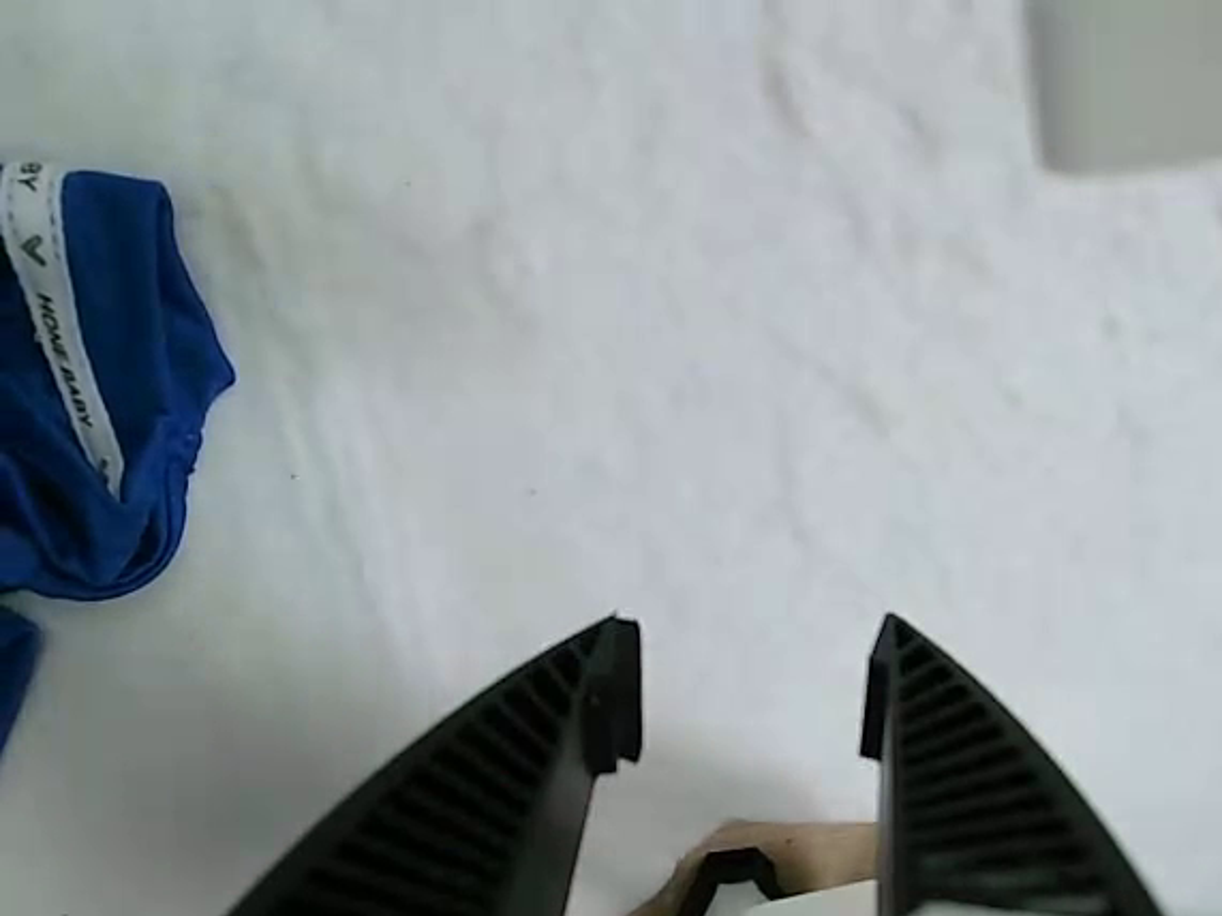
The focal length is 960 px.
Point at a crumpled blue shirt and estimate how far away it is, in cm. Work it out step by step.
Position in the image: (97, 386)
Endpoints: (117, 174), (117, 596)
Size in the image = 596 - 174 = 422 px
Actual size ≈ 8.3 cm
Distance = focal length · actual size / size in the image = 960 · 8.3 / 422 = 18.9 cm
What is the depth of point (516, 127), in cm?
19.0
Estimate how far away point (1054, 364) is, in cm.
20.7
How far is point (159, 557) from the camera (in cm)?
20.7
